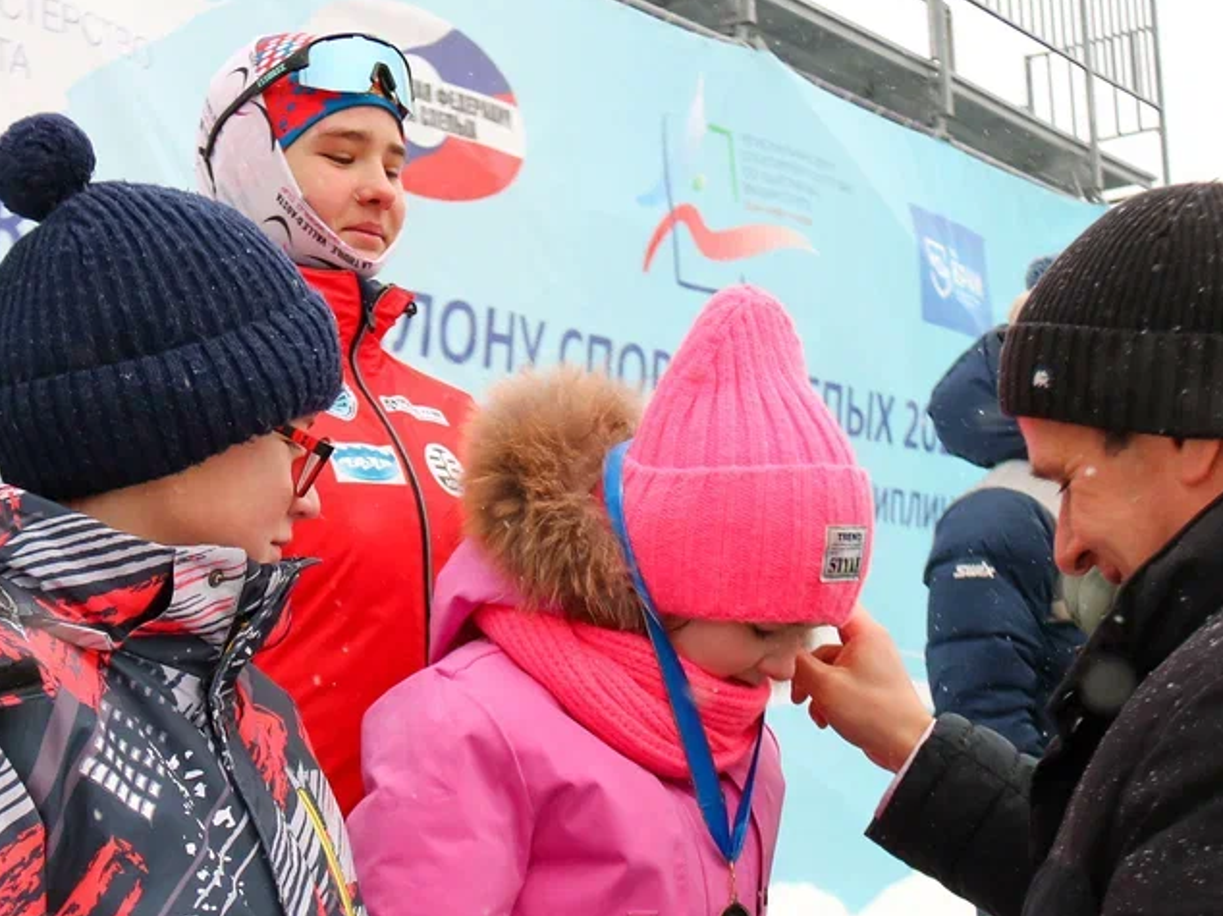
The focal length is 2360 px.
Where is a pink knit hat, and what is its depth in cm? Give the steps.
Location: (747, 477)
Edge pixels: (718, 297), (772, 625)
Span in the image = √((772 − 718)² + (625 − 297)²) = 332 px
True span ≈ 24.7 cm
Distance from the camera = focal length × true span ÷ span in the image = 2360 × 24.7 ÷ 332 = 175.6 cm
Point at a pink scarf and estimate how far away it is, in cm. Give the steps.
Location: (625, 689)
Edge pixels: (481, 621), (751, 749)
Span in the image = √((751 − 481)² + (749 − 621)²) = 299 px
True span ≈ 22.5 cm
Distance from the camera = focal length × true span ÷ span in the image = 2360 × 22.5 ÷ 299 = 177.6 cm
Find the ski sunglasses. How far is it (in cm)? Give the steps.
Location: (332, 78)
Edge pixels: (217, 116), (409, 60)
Span in the image = √((409 − 217)² + (116 − 60)²) = 200 px
True span ≈ 18.6 cm
Distance from the camera = focal length × true span ÷ span in the image = 2360 × 18.6 ÷ 200 = 219.5 cm
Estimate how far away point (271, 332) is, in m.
1.478
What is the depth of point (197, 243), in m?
1.476
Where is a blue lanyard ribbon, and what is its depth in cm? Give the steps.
Location: (683, 687)
Edge pixels: (608, 450), (737, 855)
Span in the image = √((737 − 608)² + (855 − 450)²) = 425 px
True span ≈ 31.9 cm
Distance from the camera = focal length × true span ÷ span in the image = 2360 × 31.9 ÷ 425 = 177.1 cm
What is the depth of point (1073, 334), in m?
1.478
